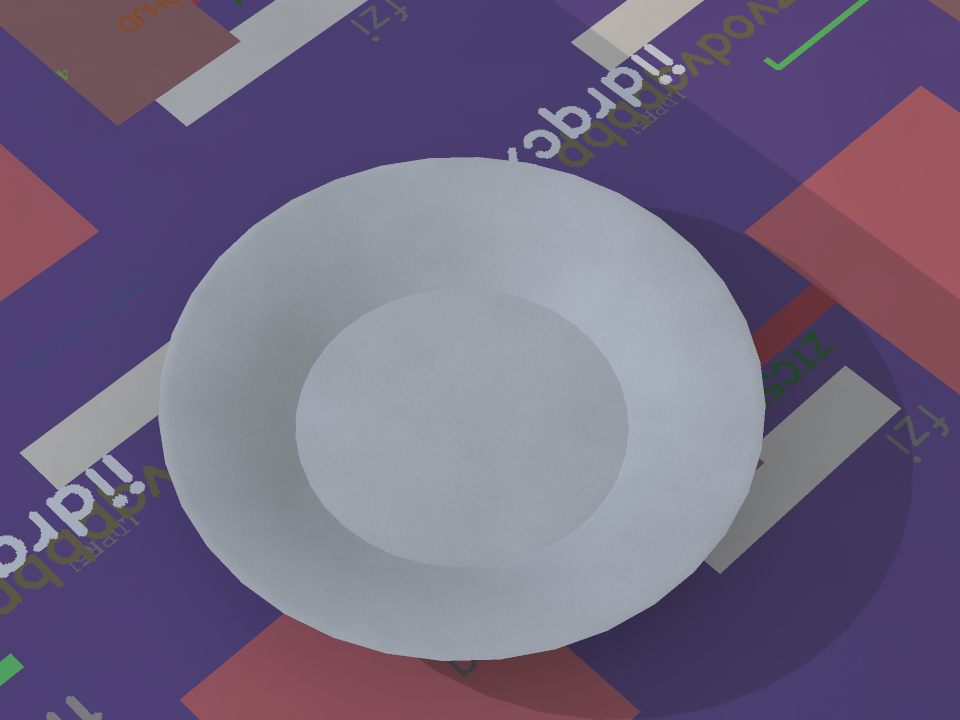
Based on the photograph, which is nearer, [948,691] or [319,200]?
[948,691]

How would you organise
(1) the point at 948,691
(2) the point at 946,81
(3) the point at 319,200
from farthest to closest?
(2) the point at 946,81 → (3) the point at 319,200 → (1) the point at 948,691

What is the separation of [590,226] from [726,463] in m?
0.084

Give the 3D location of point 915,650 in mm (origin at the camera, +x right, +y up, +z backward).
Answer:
(108, -72, -576)

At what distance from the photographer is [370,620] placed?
1.842ft

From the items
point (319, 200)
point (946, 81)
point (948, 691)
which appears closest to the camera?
point (948, 691)

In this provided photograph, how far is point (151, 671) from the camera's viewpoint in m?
0.571

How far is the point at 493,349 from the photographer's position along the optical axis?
2.043ft

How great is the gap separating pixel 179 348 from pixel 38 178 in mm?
89

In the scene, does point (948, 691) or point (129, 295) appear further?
point (129, 295)

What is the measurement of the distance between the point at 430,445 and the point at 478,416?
16mm

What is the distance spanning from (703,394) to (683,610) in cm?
5.8

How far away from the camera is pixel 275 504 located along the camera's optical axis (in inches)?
23.12

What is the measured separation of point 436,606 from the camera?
22.39 inches

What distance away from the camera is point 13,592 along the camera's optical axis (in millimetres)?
584

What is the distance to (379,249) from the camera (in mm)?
633

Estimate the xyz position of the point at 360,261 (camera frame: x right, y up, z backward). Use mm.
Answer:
(-33, 27, -632)

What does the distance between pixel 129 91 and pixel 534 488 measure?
0.181 meters

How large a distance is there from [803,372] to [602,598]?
3.88 inches

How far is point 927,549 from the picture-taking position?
593 millimetres

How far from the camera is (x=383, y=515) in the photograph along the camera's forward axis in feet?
1.945

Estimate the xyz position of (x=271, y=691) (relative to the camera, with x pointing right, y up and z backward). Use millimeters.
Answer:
(-51, -81, -569)
